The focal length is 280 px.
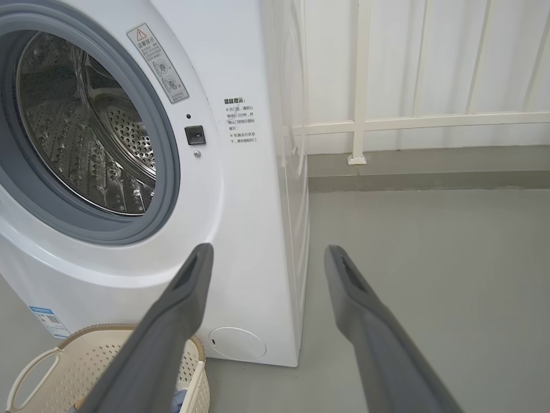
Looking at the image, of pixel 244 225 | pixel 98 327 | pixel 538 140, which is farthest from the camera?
pixel 538 140

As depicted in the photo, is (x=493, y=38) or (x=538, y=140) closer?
(x=493, y=38)

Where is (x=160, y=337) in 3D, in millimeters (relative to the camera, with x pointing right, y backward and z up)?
(-26, -61, -29)

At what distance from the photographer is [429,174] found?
1.025 metres

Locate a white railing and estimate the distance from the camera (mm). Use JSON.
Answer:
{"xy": [443, 120], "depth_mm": 1028}

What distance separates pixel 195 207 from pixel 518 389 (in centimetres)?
58.3

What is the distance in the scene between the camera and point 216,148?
1.035 ft

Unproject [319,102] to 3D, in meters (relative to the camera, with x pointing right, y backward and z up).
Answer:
(0.166, -1.075, 0.395)

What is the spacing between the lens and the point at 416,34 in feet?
3.086

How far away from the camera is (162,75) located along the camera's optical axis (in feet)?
0.927

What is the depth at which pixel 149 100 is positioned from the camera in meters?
0.298

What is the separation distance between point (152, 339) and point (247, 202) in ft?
0.887

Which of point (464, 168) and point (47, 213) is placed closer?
point (47, 213)

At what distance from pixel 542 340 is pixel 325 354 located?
0.397 metres

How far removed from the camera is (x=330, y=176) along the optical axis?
107.0 cm

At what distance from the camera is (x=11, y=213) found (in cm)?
42.5

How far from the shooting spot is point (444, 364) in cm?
50.1

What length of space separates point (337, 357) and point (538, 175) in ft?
3.140
